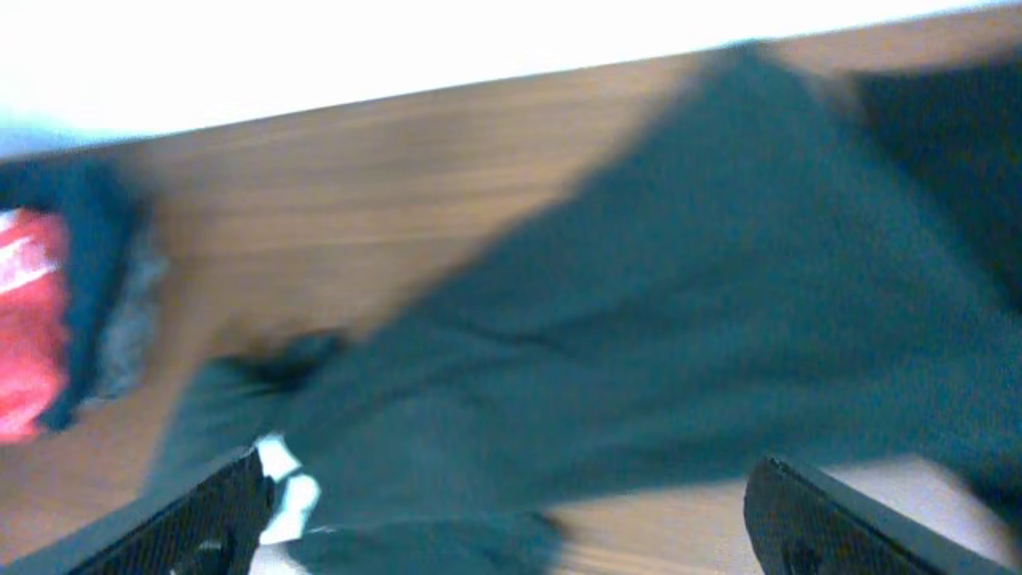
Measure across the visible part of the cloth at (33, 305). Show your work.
Real size ≈ 22.1 cm
Edge pixels: (33, 213), (33, 436)
Size in the image = 436 - 213 = 223 px
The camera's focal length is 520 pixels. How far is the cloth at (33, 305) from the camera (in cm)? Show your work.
Depth = focal length × real size / size in the image = 520 × 22.1 / 223 = 51.5 cm
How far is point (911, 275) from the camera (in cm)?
33.3
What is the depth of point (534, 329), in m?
0.41
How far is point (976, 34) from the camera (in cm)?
35.4
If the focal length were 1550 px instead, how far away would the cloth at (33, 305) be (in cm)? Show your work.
Depth = focal length × real size / size in the image = 1550 × 22.1 / 223 = 153.6 cm
